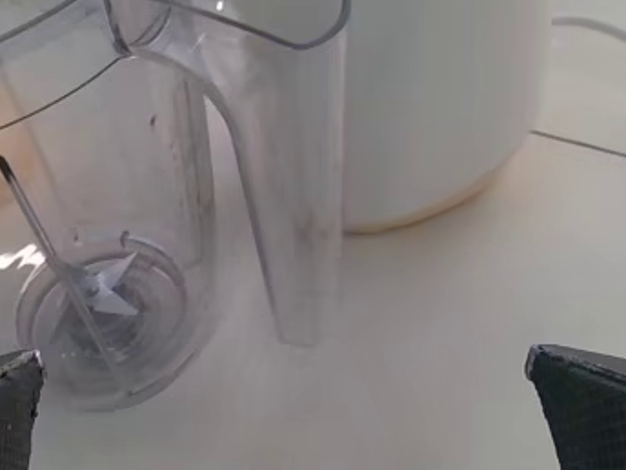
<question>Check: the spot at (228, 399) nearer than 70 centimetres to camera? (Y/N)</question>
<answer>Y</answer>
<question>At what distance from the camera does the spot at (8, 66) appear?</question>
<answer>About 13.9 centimetres</answer>
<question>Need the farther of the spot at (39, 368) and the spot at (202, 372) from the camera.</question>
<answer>The spot at (202, 372)</answer>
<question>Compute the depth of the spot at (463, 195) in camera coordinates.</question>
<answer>About 33.3 centimetres</answer>
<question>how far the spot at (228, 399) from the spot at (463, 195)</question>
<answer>About 13.8 centimetres</answer>
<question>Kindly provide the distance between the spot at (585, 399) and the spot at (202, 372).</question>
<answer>About 21.5 centimetres</answer>
